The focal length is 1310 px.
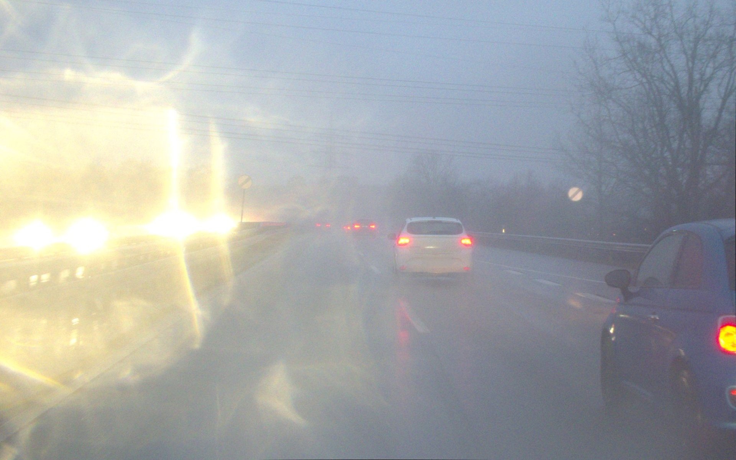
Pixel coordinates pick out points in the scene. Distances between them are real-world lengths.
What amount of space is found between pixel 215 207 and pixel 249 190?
1.54 m

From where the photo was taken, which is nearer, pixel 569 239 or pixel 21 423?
pixel 21 423

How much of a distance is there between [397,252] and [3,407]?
1750cm

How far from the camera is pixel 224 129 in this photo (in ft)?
174

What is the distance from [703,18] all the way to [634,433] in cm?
2106

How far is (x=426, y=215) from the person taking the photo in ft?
89.7

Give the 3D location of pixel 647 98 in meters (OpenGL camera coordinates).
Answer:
(11.46, 5.11, -53.36)

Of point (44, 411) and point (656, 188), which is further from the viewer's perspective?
point (656, 188)

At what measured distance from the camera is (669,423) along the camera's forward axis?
6.76 metres

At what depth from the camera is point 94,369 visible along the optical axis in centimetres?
1266

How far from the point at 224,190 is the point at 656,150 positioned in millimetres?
17669

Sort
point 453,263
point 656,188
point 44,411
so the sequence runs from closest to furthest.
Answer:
1. point 44,411
2. point 453,263
3. point 656,188

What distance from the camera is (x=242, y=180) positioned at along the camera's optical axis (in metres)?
53.4

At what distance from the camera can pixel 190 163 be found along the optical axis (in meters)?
53.0

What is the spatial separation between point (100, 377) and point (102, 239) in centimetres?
2714

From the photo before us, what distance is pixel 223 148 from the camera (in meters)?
53.3

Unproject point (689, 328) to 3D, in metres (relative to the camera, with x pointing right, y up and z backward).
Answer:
(1.72, -0.55, -6.97)

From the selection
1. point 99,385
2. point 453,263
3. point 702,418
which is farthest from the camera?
point 453,263

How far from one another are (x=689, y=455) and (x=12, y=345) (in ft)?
27.4

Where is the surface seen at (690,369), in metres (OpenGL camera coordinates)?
(1.67, -0.74, -6.74)

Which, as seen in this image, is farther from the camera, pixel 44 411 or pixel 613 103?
pixel 613 103

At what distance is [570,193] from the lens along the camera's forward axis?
54.1 m

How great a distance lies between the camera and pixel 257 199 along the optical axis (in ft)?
176
